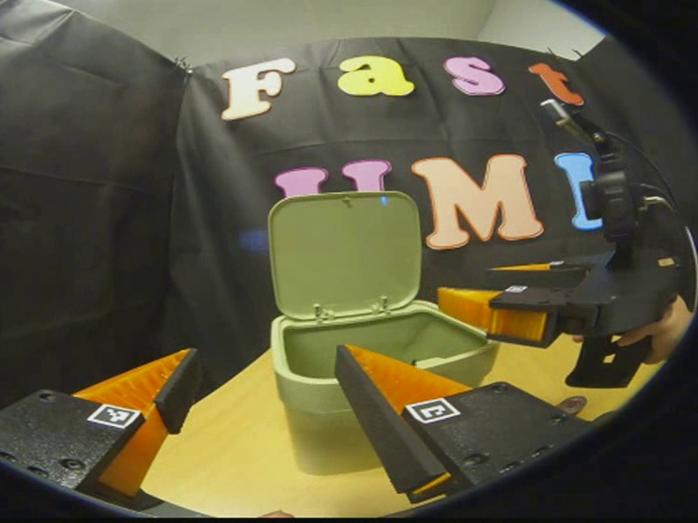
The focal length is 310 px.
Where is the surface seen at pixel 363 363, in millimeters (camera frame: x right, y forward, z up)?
(9, 135, -55)

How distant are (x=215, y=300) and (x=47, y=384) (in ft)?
2.035

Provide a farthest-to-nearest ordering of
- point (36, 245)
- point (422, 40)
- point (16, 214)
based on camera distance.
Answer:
point (422, 40) → point (36, 245) → point (16, 214)

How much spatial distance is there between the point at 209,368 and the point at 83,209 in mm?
777

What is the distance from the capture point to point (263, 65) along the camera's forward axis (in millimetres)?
844

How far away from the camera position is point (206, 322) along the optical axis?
0.897 m

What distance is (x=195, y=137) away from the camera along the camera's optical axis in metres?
0.828

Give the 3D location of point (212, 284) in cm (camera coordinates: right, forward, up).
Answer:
(-43.3, 87.9, -9.0)

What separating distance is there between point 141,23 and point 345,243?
166.8 cm

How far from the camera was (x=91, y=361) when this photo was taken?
0.444 metres

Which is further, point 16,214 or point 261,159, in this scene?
point 261,159

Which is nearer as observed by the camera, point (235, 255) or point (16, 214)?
point (16, 214)

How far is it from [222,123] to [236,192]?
0.298 metres

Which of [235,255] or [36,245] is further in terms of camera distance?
[235,255]

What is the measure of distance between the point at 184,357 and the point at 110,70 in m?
0.932

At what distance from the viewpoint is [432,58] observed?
776 mm

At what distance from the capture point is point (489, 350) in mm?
248

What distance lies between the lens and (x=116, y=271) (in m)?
0.545

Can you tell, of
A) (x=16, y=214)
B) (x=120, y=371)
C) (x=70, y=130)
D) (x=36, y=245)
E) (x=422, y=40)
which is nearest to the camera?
(x=16, y=214)

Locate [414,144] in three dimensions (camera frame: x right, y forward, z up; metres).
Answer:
(0.201, 0.755, 0.356)

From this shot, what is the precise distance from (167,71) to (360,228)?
1.078 meters

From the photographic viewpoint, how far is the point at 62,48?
10.42 inches

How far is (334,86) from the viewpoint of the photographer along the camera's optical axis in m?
0.801
